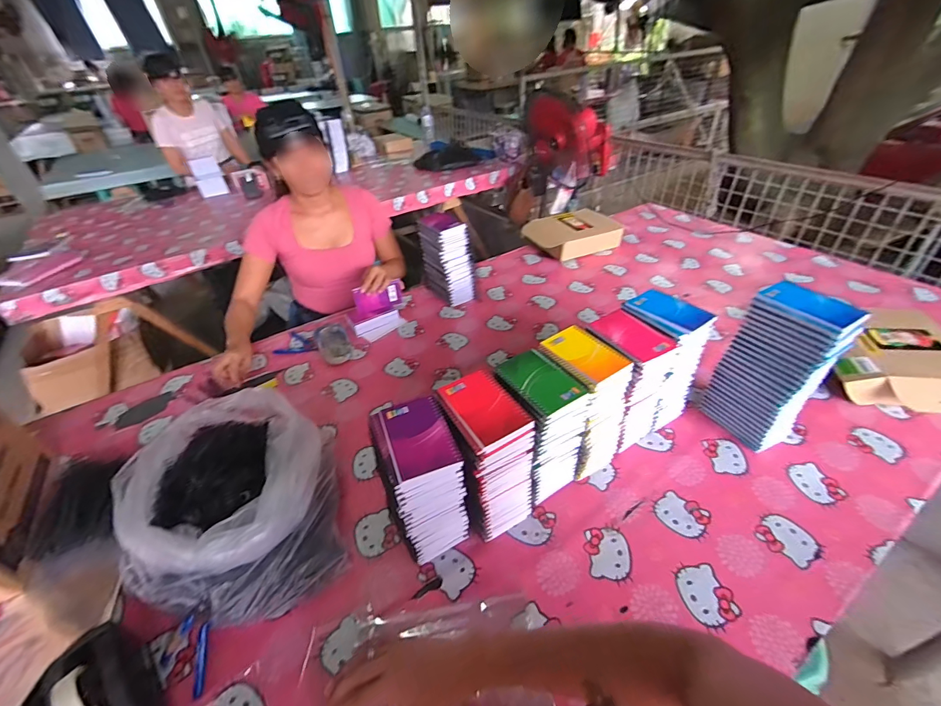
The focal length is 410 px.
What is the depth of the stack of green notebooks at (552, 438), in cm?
70.4
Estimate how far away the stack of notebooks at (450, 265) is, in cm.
123.8
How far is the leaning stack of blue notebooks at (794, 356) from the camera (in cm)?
74.8
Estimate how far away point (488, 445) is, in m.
0.610
